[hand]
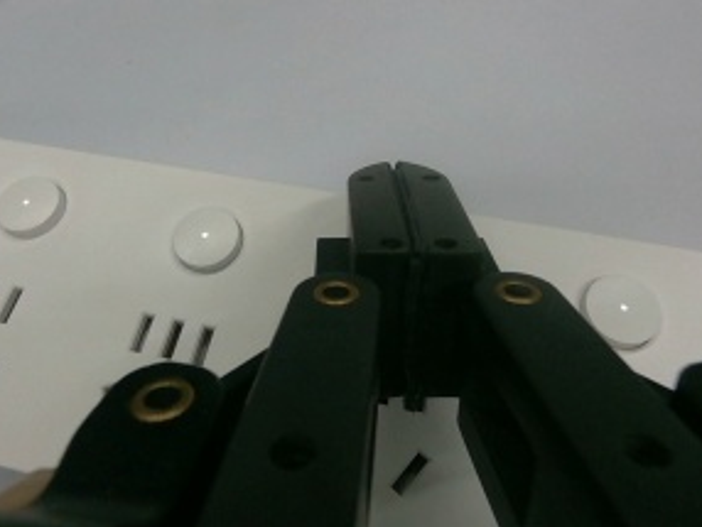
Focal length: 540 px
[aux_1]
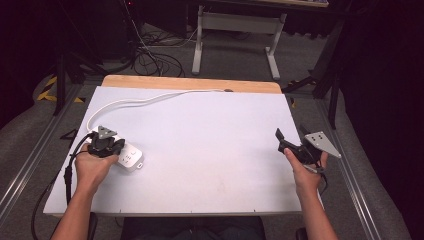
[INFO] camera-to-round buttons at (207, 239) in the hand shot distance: 11 centimeters.
